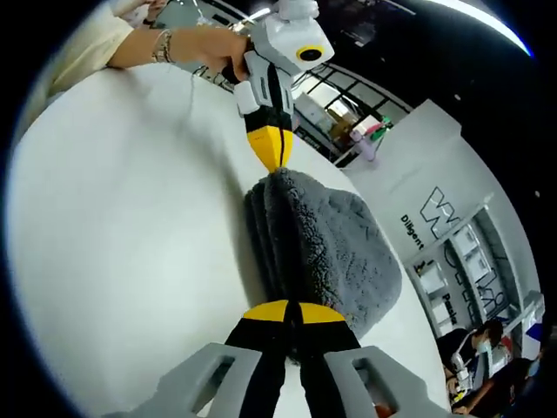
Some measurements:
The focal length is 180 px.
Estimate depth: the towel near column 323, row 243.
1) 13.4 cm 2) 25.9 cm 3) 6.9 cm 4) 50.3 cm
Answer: 1)
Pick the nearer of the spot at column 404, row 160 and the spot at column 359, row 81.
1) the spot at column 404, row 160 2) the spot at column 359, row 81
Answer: 1)
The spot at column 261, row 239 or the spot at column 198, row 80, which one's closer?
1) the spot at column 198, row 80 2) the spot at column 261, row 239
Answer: 2)
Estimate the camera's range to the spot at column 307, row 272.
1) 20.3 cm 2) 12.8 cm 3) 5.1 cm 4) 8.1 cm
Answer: 2)
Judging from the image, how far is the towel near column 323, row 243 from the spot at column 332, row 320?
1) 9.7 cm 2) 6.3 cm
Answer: 2)
